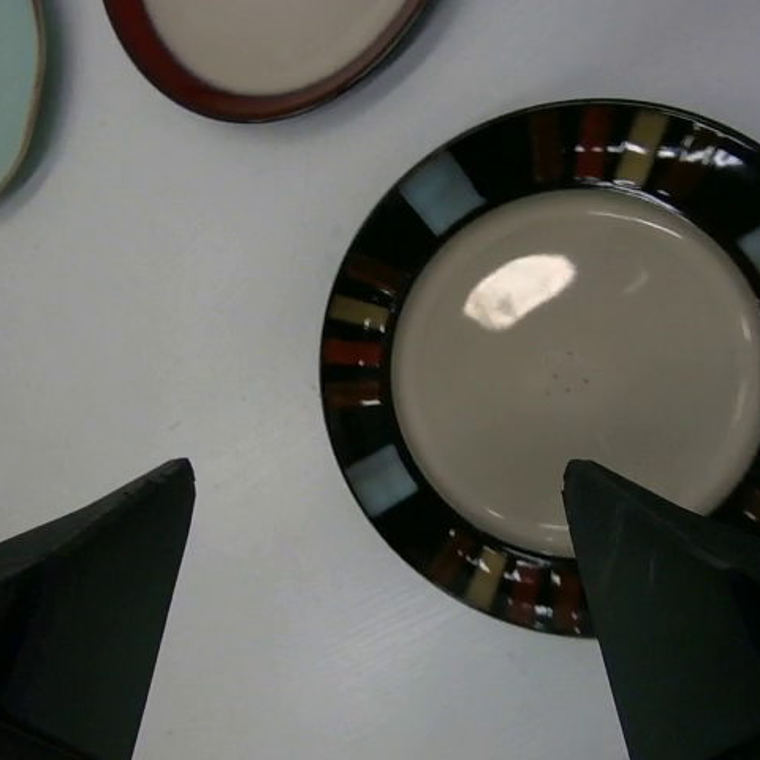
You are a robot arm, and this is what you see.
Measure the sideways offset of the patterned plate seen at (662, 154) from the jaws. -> From here, 11.1 cm to the right.
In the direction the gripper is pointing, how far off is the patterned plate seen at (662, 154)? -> 14.3 cm.
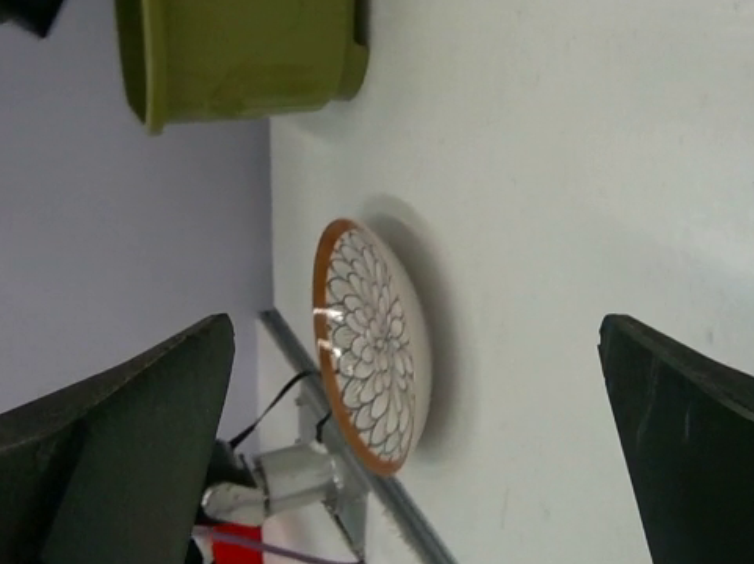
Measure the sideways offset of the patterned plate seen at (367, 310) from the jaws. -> From here, 4.2 cm to the left.
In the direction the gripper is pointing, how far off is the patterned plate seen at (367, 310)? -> 22.2 cm.
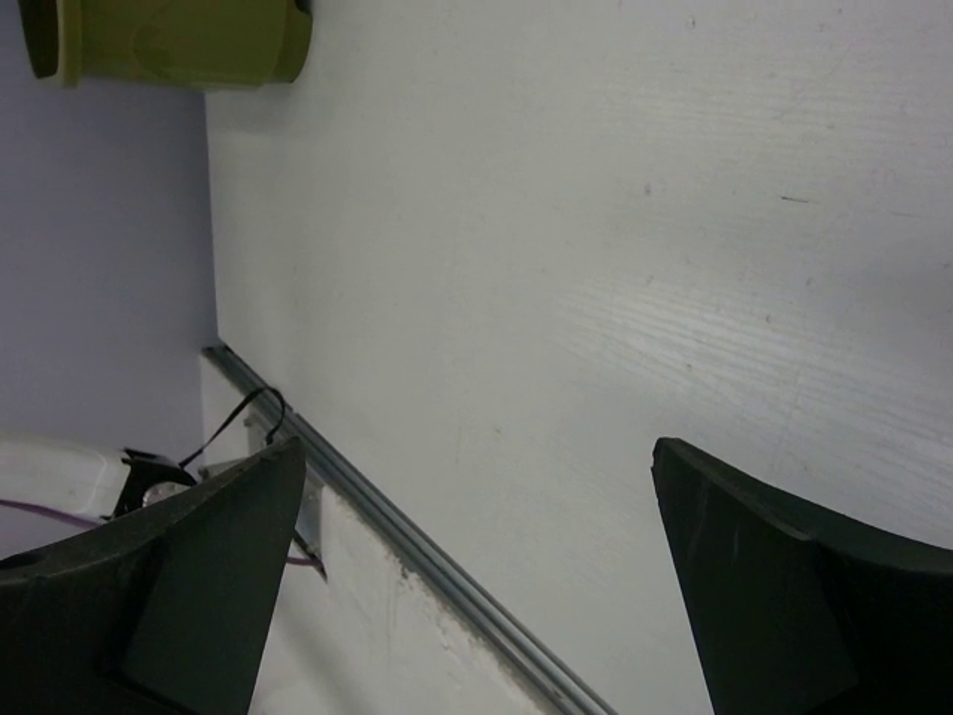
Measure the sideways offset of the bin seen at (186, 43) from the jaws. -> From here, 20.0 cm to the left.
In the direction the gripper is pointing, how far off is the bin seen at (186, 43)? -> 35.1 cm.
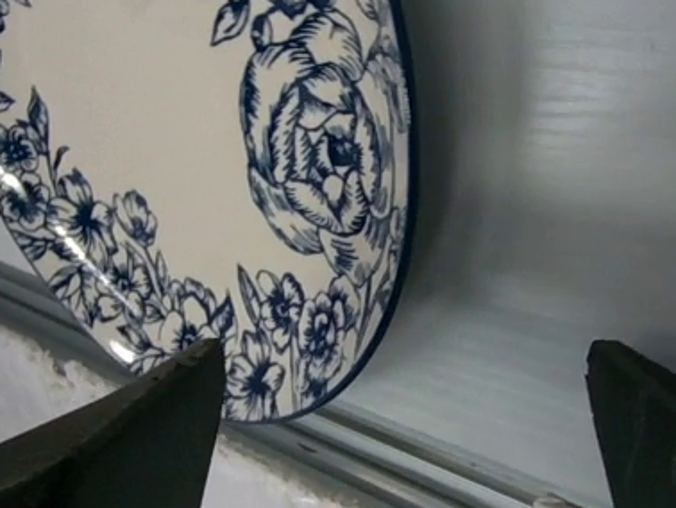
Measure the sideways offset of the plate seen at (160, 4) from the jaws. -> From here, 7.0 cm to the left.
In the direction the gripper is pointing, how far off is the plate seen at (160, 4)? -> 10.7 cm.
